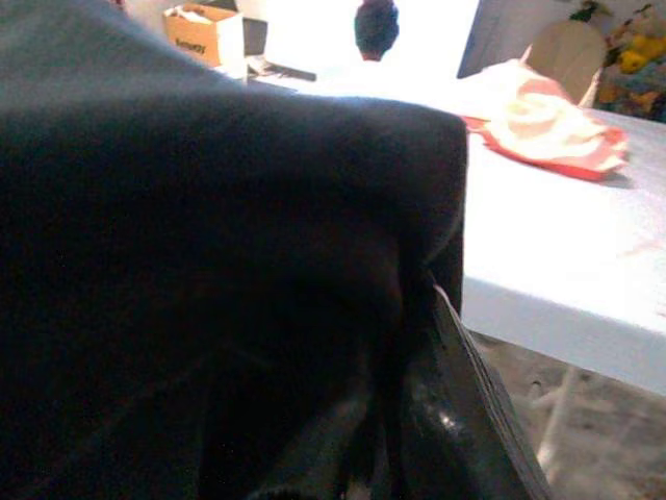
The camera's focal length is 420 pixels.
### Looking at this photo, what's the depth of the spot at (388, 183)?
6 cm

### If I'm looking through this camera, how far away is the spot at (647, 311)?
24 cm

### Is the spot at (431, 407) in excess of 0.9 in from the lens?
yep

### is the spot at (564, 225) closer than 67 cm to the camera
yep

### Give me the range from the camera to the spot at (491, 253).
28 cm

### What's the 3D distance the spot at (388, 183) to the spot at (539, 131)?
47 cm

